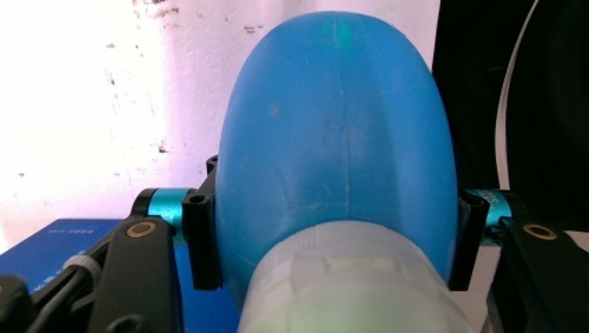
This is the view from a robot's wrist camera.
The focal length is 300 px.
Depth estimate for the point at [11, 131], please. 11.7 in
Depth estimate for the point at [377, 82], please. 3.1 in
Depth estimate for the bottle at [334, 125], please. 2.9 in
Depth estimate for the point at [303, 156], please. 2.9 in
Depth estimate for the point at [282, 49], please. 3.3 in
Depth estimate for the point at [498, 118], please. 14.7 in
